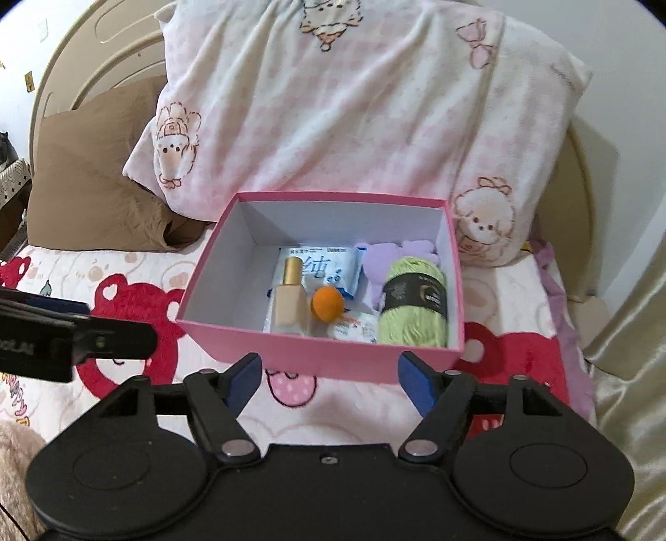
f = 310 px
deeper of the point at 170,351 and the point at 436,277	the point at 170,351
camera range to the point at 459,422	0.068 m
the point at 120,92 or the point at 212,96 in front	the point at 212,96
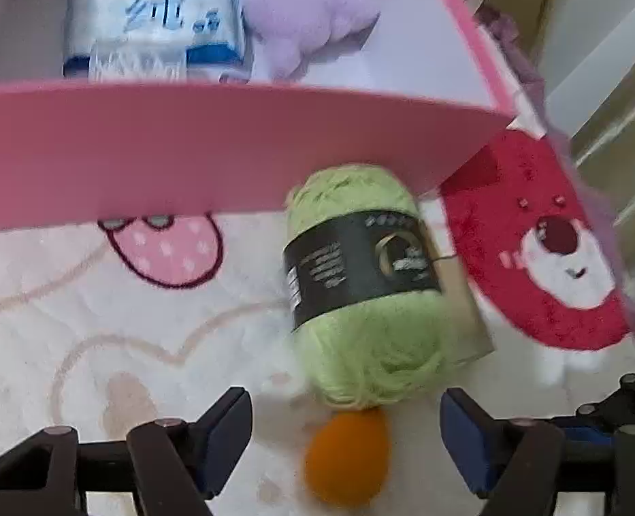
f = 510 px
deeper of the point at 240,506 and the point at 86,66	the point at 86,66
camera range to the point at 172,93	0.177 m
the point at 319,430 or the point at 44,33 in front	the point at 319,430
